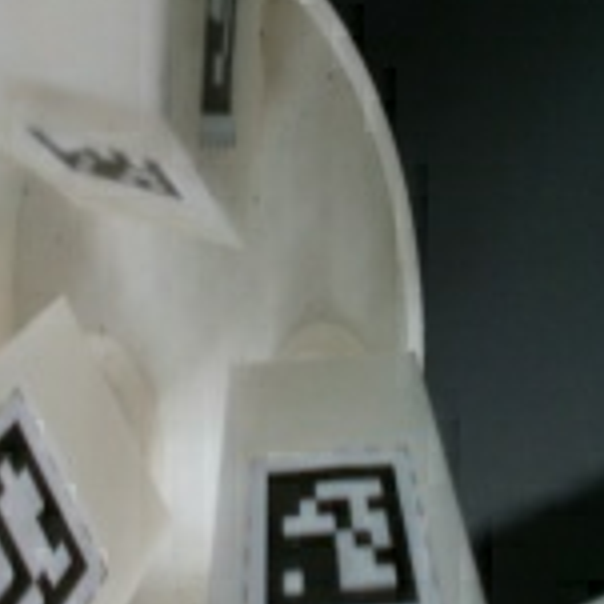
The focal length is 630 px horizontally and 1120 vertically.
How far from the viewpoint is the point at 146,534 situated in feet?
0.422

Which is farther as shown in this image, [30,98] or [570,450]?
[570,450]

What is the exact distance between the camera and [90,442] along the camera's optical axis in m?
0.125

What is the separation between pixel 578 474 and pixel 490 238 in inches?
1.64

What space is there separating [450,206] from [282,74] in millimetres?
46

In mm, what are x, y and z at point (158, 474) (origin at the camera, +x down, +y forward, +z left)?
(24, 158, 36)

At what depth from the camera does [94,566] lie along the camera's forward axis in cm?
11.6

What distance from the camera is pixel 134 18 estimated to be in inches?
2.72

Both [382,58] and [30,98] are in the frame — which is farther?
[382,58]

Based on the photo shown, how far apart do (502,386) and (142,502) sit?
9.0 centimetres

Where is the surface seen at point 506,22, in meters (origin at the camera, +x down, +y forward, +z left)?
(-0.037, 0.152, -0.049)

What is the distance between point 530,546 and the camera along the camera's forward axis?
16.4 centimetres

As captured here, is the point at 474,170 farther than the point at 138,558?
Yes

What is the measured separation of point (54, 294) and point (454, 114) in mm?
99

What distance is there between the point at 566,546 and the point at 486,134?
0.064m

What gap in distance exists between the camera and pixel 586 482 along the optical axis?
0.530 ft

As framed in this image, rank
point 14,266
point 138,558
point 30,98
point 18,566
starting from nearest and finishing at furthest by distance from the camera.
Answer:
point 30,98 → point 18,566 → point 138,558 → point 14,266

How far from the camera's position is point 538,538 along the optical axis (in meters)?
0.164

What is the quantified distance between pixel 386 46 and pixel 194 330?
6.1cm

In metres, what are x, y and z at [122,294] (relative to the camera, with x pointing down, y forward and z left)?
(-0.001, 0.154, 0.044)

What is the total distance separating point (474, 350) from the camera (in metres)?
0.161

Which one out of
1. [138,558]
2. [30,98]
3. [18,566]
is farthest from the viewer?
[138,558]

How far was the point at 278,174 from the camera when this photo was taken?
149mm
